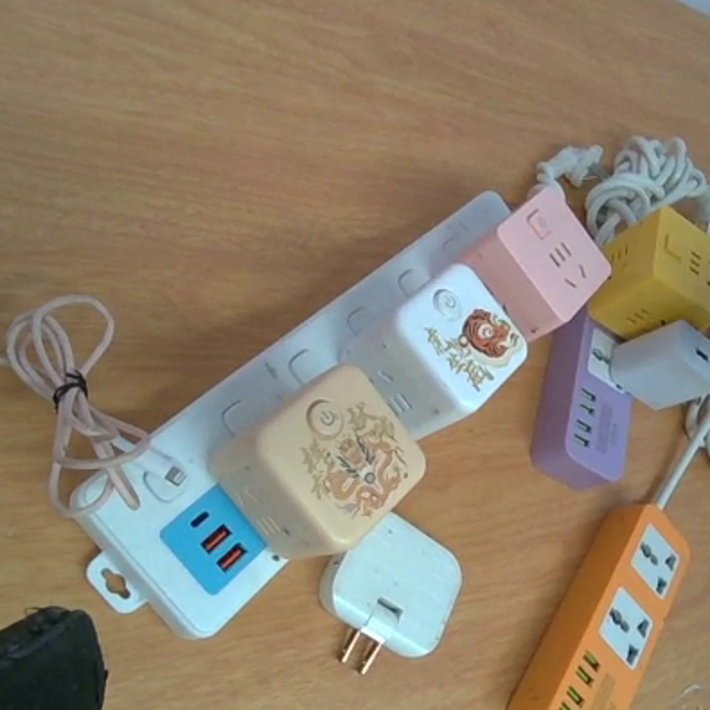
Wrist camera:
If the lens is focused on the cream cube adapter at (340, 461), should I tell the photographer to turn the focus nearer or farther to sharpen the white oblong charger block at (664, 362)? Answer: Farther.
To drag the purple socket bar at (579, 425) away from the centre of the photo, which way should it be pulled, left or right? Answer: Right.
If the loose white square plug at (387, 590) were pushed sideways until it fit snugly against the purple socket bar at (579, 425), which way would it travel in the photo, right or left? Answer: Right.
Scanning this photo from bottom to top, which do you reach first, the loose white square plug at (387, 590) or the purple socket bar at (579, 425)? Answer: The loose white square plug.
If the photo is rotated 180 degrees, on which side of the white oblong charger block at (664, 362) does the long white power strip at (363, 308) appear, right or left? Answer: Right.
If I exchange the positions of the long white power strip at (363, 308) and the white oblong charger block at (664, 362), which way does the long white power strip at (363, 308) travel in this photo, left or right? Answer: Right.
